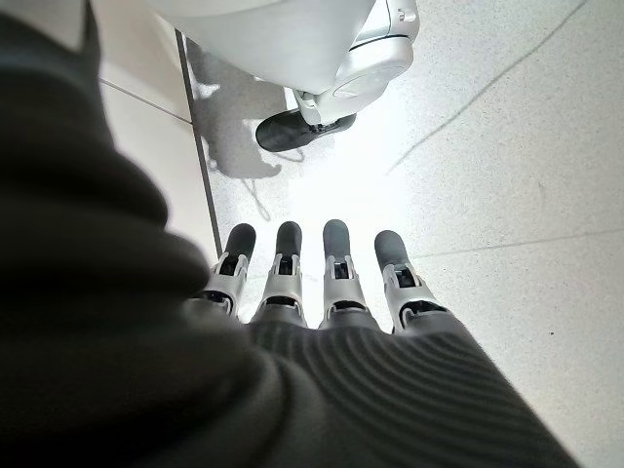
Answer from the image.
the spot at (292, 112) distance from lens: 0.488 m
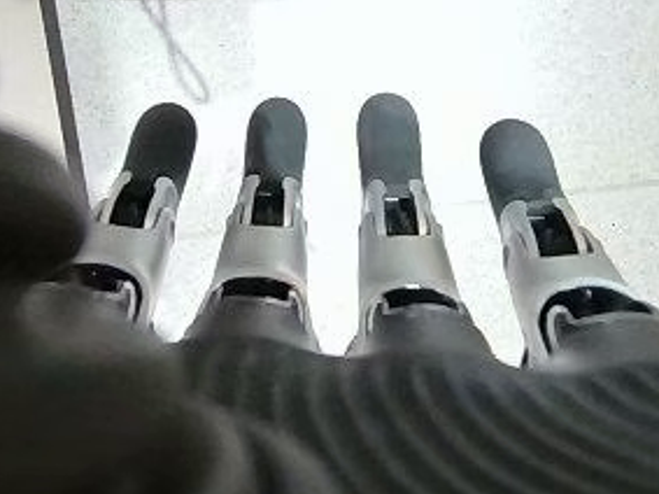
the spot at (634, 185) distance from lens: 0.577 m
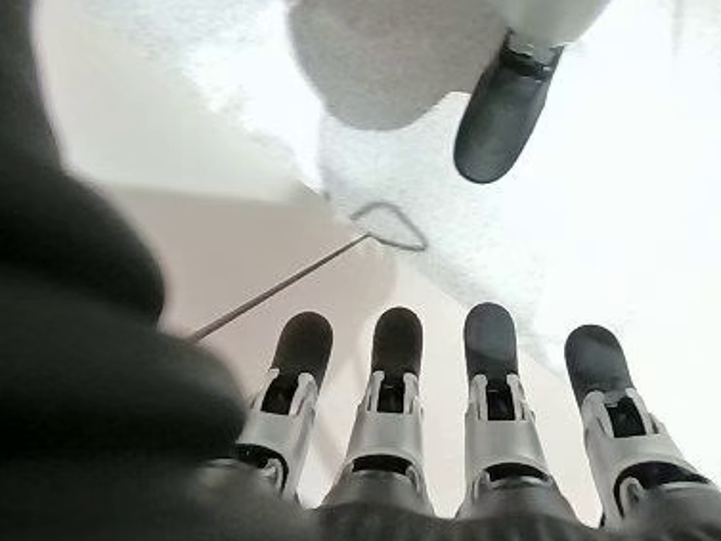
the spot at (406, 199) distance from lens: 0.553 m
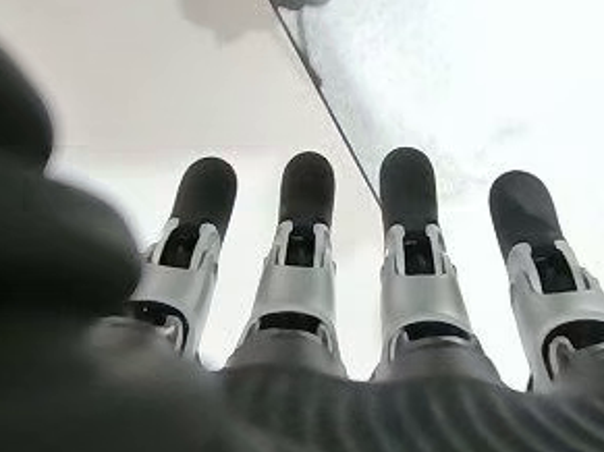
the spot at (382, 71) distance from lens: 0.543 m
